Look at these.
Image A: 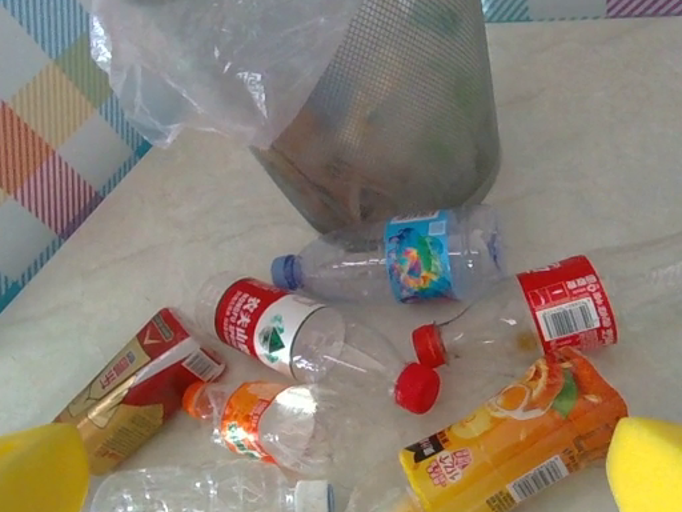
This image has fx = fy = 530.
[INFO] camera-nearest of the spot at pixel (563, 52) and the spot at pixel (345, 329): The spot at pixel (345, 329)
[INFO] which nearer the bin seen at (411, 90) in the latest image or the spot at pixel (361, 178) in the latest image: The bin seen at (411, 90) in the latest image
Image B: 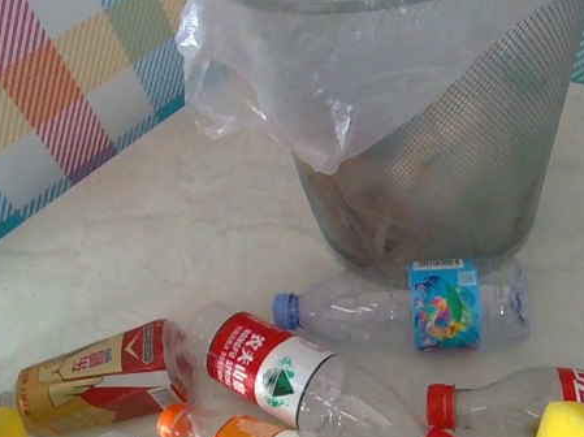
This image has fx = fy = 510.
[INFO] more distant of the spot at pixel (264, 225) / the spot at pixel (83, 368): The spot at pixel (264, 225)
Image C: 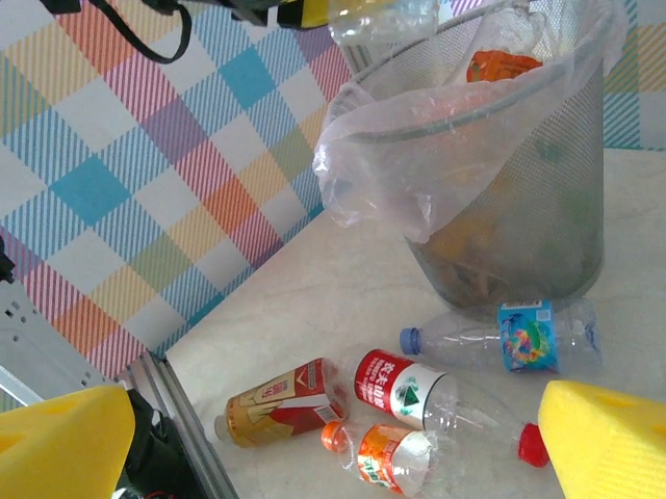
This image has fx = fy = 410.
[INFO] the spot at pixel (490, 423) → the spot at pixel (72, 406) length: 40.9 centimetres
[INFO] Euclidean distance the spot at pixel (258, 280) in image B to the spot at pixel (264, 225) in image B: 7.6 centimetres
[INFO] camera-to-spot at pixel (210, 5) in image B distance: 30.5 centimetres
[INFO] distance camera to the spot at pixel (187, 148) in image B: 70.8 centimetres
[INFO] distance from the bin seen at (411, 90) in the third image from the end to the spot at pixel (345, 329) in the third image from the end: 18.0 centimetres
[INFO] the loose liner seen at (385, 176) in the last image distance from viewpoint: 34.1 centimetres
